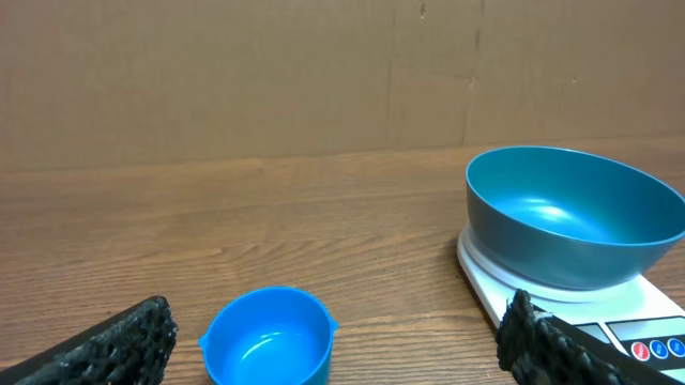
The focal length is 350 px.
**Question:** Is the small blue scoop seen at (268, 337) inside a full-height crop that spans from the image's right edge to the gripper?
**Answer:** No

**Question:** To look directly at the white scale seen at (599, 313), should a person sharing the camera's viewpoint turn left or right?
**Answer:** Right

